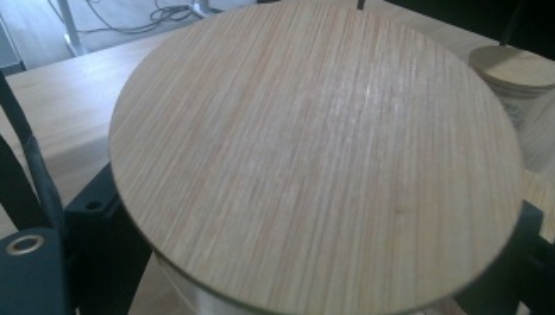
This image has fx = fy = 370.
what depth is point (x=112, y=234) at
Answer in meters. Round it. Just the number. 0.08
Camera-to-point (x=278, y=53) range? Answer in meters. Round it. Just the number. 0.09
How much depth separates point (x=384, y=87) from point (x=193, y=4)? Answer in meters. Round it. Just the number. 2.05
is point (x=320, y=188) closer than 0.09 metres to the camera yes
